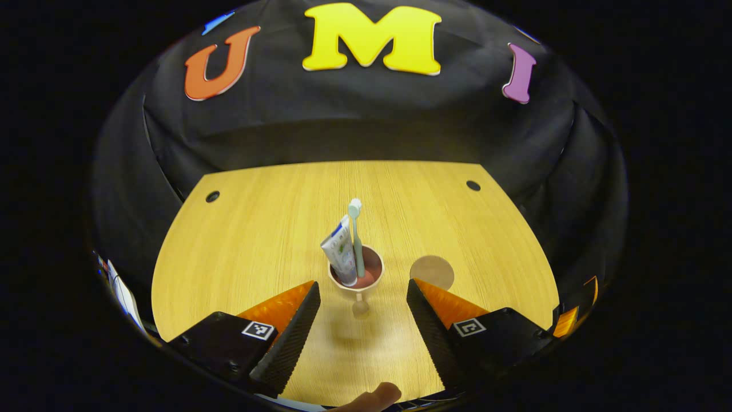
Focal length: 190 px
The bare wooden desktop at (257, 240) sits 0.340 meters from the camera.
The distance between the lens and the surface at (279, 211) is 0.404 meters.
Going straight from the surface at (279, 211) to the bare wooden desktop at (257, 240) covers 0.099 meters.
Relative to the camera, the surface at (461, 152) is deeper than the surface at (297, 319) by 0.440 meters.
Of the surface at (432, 311) and the surface at (393, 165), the more remote from the camera is the surface at (393, 165).
Measured from the camera, the surface at (420, 163) is 0.564 meters away.
The photo places the surface at (361, 181) at a depth of 0.490 meters.
